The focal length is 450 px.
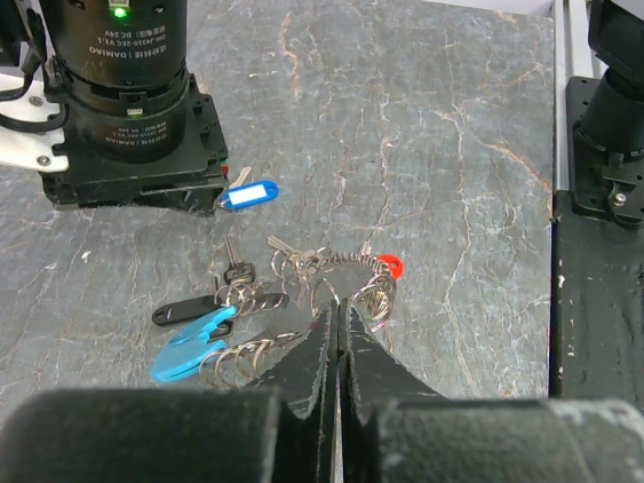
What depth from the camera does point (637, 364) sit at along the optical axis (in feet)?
0.923

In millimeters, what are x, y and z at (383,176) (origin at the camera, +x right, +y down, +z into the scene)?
(55, -57, 399)

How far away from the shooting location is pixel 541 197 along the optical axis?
37.8 centimetres

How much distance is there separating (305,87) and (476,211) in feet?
0.764

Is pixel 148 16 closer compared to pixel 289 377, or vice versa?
pixel 289 377

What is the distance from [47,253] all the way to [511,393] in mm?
357

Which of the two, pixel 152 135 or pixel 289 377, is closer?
pixel 289 377

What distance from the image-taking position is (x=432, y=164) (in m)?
0.407

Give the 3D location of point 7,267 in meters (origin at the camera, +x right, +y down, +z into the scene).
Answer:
(-0.241, 0.020, 0.353)

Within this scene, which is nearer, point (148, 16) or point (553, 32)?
point (148, 16)

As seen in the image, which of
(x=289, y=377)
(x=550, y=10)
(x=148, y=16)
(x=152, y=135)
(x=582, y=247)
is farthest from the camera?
(x=550, y=10)

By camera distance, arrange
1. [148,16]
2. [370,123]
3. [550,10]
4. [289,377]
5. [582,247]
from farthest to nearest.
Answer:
[550,10] > [370,123] > [582,247] > [148,16] > [289,377]

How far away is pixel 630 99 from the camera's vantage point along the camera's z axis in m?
0.350

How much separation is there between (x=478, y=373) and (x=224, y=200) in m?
0.241

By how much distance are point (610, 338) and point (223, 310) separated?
0.267 m

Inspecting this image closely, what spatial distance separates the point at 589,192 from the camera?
1.202 feet

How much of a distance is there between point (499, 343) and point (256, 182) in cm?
23.6

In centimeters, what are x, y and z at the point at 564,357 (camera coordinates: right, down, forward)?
(16.2, 7.8, 28.8)

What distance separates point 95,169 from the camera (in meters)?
0.243

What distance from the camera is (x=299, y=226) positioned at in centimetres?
36.7

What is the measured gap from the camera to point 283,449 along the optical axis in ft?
0.125

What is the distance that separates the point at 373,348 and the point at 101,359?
0.260 meters

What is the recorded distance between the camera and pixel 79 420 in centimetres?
3.3
